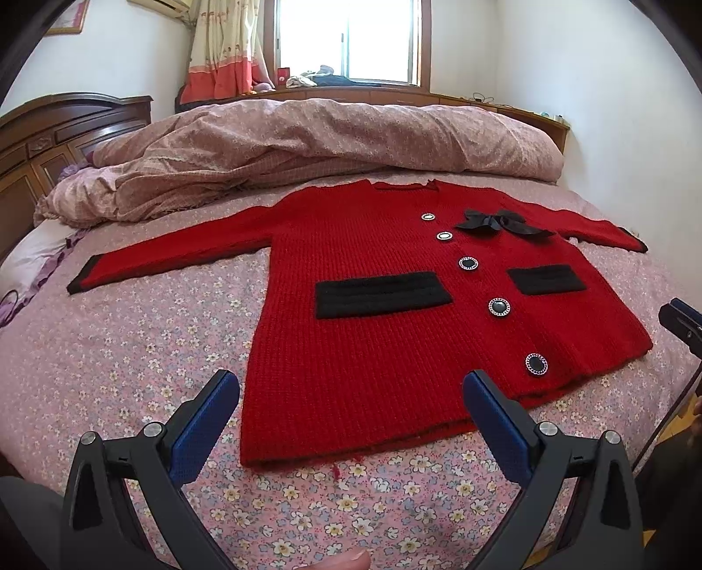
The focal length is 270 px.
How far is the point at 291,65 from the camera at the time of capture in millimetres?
1837

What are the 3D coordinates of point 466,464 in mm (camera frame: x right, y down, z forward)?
(69, 102, 128)

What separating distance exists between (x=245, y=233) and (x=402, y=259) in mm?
218

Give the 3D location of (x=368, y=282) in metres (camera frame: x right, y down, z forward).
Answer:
(0.016, -0.011, 0.245)

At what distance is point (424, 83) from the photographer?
197.5cm

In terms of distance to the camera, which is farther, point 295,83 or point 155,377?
point 295,83

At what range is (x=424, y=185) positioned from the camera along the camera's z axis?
51.7cm

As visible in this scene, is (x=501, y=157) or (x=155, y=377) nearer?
(x=155, y=377)

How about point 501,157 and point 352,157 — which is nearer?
point 352,157

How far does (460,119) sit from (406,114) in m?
0.191

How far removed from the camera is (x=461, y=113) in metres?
0.600

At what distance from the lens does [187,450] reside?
6.0 cm

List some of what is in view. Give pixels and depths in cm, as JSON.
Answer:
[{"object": "bed", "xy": [132, 351], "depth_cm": 18.5}, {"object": "red cardigan", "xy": [386, 333], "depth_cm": 19.9}]

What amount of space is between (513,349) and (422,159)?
510mm

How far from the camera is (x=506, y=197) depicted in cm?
44.8

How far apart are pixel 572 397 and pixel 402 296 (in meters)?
0.177

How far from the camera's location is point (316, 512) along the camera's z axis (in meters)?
0.110

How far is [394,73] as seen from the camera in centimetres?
199.0
